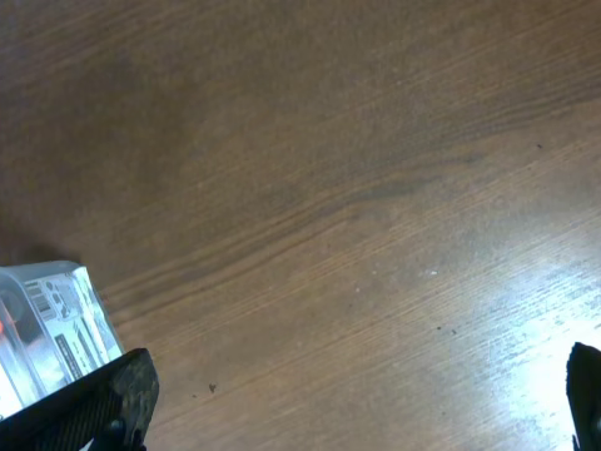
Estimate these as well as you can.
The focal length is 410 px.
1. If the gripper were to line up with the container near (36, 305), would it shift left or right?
left
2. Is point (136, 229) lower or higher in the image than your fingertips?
higher
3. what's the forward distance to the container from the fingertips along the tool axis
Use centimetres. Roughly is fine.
10 centimeters
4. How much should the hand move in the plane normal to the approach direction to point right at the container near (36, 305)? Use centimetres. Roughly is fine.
16 centimeters to the left and 6 centimeters down
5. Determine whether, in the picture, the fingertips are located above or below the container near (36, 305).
below
